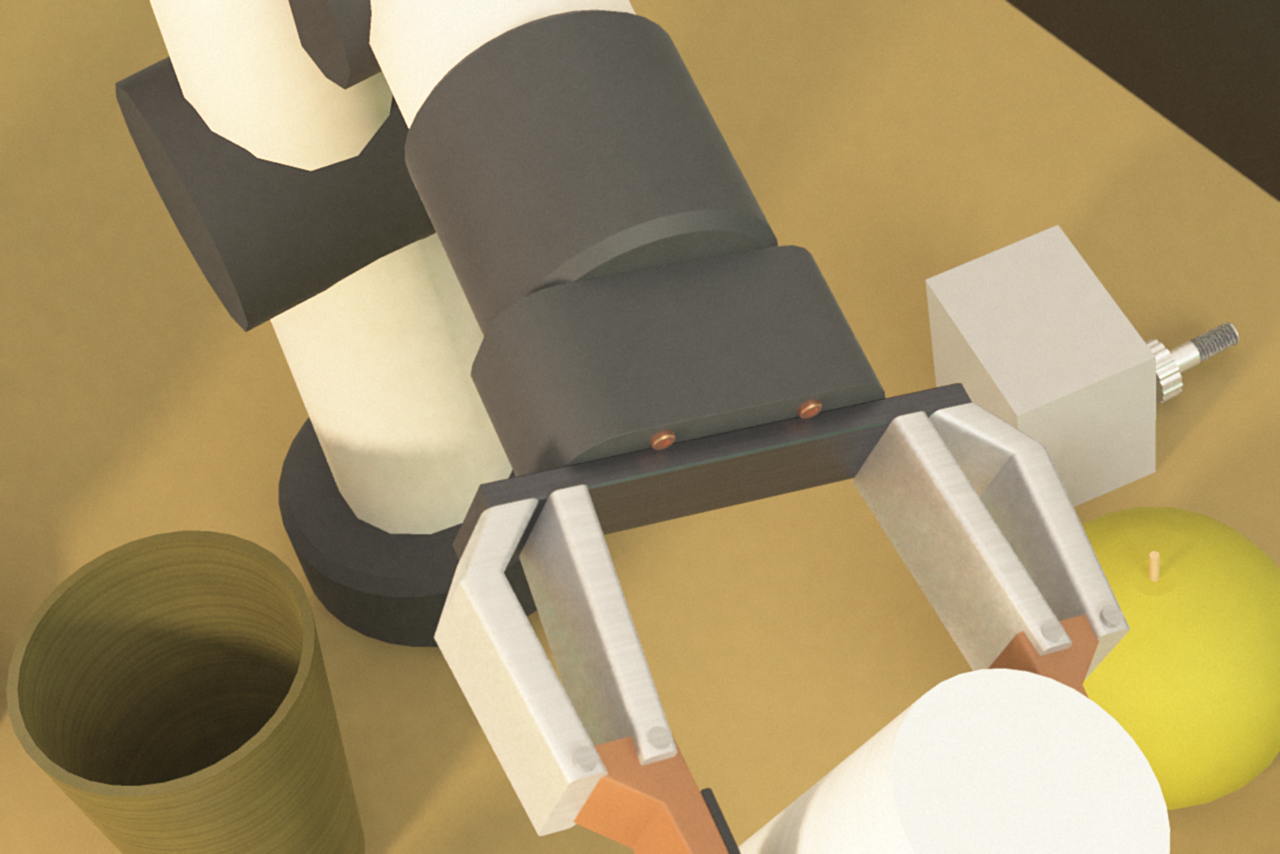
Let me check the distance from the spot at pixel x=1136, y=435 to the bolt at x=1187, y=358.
about 1.7 inches

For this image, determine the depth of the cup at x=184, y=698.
about 29.3 inches

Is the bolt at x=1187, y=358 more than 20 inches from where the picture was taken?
yep

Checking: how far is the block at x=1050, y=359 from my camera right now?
about 30.1 inches

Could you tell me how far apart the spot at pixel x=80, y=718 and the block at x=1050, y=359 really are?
about 11.6 inches

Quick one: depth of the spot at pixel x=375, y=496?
about 30.4 inches

